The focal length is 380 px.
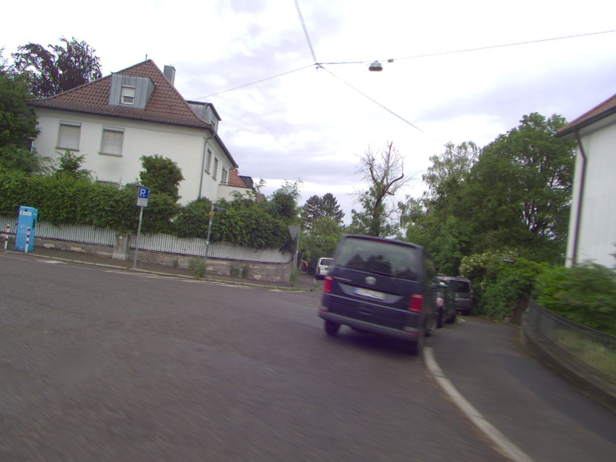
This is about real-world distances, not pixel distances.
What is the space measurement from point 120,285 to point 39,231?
1172 centimetres

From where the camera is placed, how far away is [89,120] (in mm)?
22385

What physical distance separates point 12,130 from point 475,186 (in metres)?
26.3

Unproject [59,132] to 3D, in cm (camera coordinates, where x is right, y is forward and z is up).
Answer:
(-1480, 2232, 563)

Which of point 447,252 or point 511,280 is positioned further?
point 447,252

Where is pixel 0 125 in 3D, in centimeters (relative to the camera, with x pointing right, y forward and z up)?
(-1689, 2053, 557)

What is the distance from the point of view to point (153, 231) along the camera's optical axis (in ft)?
56.8

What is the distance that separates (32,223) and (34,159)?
20.1ft

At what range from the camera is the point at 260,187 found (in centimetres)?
1988

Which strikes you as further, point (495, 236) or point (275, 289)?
point (495, 236)

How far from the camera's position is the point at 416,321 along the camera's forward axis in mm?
6306

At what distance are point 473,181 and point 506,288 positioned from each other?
10.2 metres

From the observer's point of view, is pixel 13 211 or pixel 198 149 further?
pixel 198 149

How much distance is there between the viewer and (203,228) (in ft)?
57.7

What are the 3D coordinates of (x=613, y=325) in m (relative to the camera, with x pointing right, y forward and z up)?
(6.40, 8.12, -1.92)

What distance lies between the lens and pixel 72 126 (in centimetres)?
2251

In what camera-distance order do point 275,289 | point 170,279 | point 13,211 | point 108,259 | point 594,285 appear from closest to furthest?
1. point 594,285
2. point 170,279
3. point 275,289
4. point 108,259
5. point 13,211

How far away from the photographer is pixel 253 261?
755 inches

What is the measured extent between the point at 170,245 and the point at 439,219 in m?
18.0

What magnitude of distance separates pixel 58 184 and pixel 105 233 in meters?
3.07

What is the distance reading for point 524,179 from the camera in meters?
20.5

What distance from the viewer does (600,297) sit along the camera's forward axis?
7804mm

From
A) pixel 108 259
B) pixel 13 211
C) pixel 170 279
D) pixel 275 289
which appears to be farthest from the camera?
pixel 13 211
